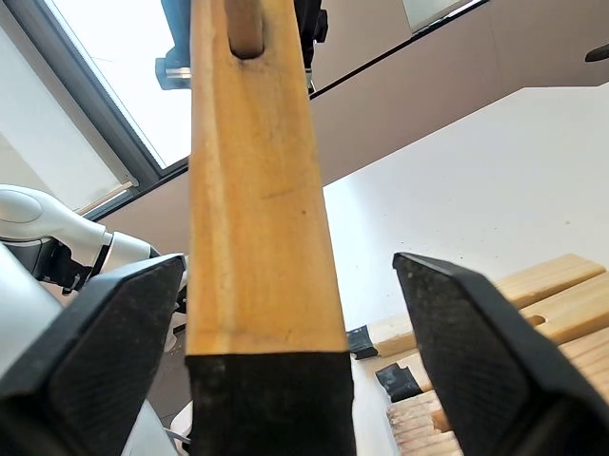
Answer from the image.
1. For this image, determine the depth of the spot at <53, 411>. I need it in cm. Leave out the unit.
5.1
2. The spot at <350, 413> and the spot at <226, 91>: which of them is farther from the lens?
spot at <226, 91>
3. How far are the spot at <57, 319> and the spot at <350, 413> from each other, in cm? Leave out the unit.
6.6
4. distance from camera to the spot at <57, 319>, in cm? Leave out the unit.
6.2
